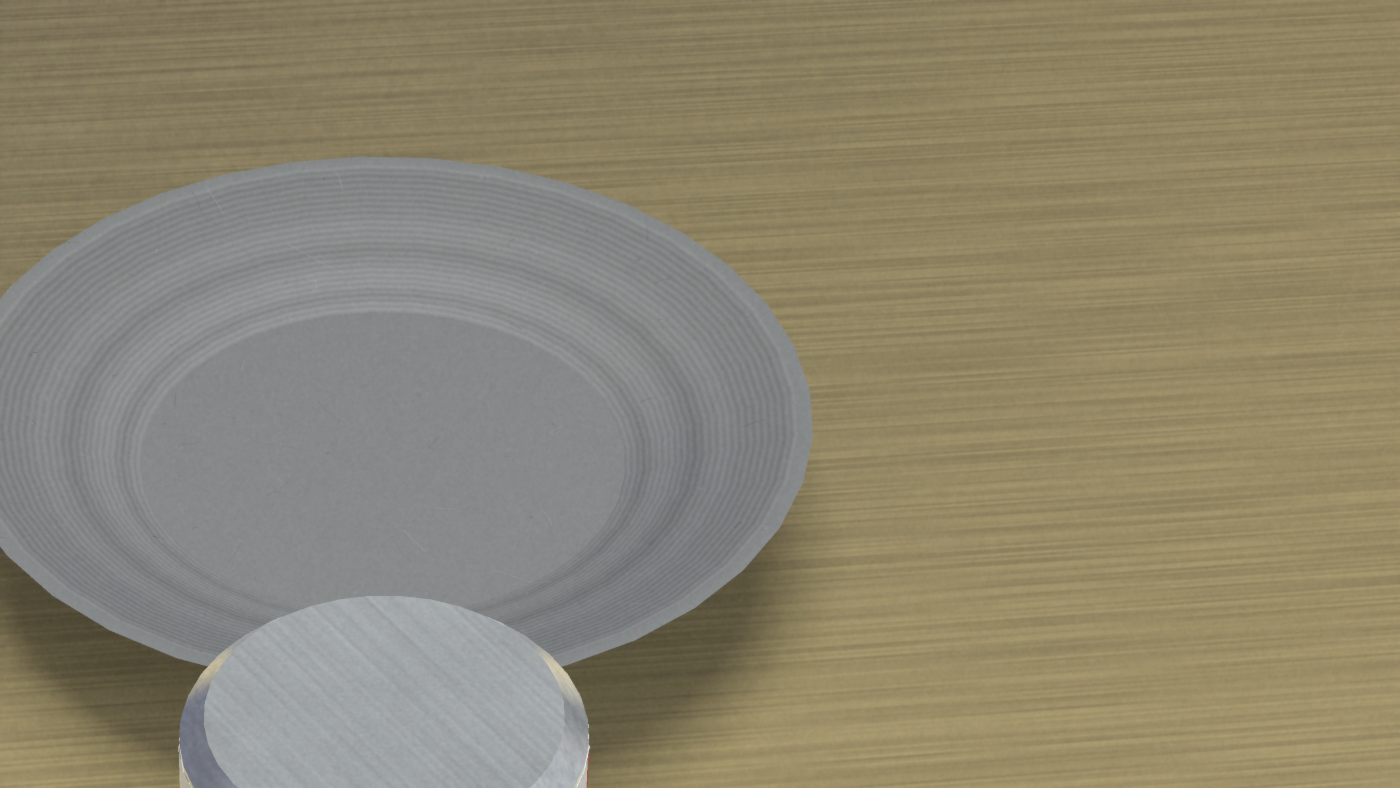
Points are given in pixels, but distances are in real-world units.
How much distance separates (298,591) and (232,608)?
0.060 ft

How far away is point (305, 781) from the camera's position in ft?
2.380

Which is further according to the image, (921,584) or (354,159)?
(354,159)

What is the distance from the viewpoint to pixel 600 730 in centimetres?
91.9

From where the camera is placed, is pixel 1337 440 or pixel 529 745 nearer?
pixel 529 745

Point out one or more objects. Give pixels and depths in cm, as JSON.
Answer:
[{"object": "plate", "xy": [391, 407], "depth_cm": 99.2}]

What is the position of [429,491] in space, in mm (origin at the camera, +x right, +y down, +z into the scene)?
(-57, 21, 970)

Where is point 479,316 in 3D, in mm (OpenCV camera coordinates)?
(-49, -17, 1017)

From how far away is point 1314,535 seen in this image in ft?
3.208

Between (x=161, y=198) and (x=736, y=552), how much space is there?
0.564 ft

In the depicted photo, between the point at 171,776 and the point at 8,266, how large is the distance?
0.569ft

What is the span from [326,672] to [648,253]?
0.288 m

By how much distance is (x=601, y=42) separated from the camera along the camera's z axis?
1114mm

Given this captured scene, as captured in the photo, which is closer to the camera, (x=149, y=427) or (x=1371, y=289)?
(x=149, y=427)

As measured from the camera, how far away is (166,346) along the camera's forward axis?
100.0 cm

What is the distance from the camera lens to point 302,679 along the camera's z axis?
74.4 cm

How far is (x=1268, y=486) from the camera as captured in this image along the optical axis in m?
0.990

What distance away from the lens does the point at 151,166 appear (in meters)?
1.065
